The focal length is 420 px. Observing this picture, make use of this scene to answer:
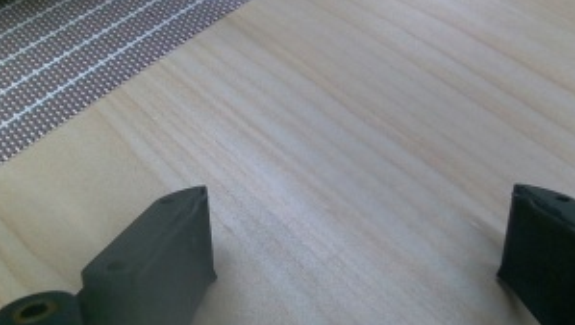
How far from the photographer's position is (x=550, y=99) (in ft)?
0.412

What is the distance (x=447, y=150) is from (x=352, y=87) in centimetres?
3.6

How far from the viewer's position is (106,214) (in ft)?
0.380

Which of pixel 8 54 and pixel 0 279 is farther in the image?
pixel 8 54

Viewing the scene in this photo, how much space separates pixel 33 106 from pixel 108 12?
46mm

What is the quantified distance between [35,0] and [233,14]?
76mm

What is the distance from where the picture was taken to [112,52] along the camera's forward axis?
149 millimetres

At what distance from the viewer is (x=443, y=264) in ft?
0.329

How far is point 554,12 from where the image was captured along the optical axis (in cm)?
14.6

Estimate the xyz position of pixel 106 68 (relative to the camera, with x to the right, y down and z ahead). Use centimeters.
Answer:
(-5.9, -3.1, 14.5)

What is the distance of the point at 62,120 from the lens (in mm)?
134

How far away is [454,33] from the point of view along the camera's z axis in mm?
144

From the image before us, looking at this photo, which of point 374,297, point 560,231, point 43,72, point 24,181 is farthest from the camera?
point 43,72

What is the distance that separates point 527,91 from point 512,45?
2.1 centimetres

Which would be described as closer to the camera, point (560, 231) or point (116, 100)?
point (560, 231)

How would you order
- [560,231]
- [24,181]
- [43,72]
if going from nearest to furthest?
[560,231] → [24,181] → [43,72]

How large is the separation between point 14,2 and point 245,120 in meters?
0.107

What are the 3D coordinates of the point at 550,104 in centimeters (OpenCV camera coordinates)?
(8.2, -1.8, 12.4)

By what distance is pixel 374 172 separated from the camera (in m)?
0.116

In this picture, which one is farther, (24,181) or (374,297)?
(24,181)

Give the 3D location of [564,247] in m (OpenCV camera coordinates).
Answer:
(0.048, 0.015, 0.068)

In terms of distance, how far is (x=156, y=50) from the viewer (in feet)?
0.487

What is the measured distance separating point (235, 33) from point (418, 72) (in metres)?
0.064
